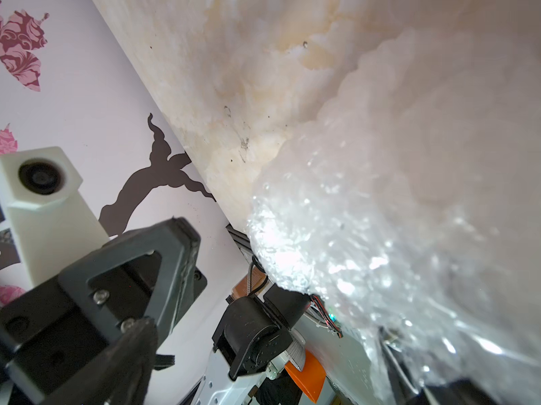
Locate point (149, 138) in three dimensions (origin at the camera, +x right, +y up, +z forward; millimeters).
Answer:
(-292, 144, 548)

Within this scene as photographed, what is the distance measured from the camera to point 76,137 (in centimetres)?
48.0

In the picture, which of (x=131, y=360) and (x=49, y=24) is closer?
(x=131, y=360)

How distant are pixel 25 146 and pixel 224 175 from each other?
15.53 inches

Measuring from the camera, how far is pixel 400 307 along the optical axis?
0.076 m

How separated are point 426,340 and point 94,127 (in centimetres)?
63.2

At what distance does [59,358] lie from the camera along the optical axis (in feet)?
0.392

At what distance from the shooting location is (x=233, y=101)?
24.8 centimetres

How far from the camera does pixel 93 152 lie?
19.51 inches

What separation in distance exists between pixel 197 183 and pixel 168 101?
23.0 cm

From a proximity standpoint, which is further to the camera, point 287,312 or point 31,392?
point 287,312

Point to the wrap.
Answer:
(394, 210)

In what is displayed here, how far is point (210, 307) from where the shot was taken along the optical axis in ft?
2.167

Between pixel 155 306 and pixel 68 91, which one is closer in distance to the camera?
pixel 155 306

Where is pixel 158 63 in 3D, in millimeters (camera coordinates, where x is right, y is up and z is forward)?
(-178, 207, 359)

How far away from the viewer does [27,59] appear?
433 millimetres

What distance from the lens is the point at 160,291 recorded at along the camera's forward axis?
11.6 cm

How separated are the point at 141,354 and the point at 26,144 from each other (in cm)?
57.6
